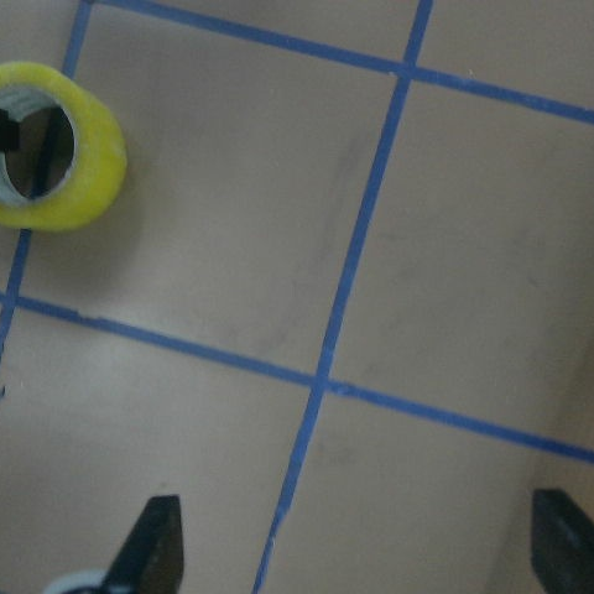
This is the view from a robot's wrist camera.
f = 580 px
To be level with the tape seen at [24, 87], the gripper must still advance 24.7 centimetres.
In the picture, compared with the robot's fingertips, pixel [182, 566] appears lower.
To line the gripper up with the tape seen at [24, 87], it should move 20.9 centimetres left and 17.7 centimetres up.
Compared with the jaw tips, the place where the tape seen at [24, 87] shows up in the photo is higher.
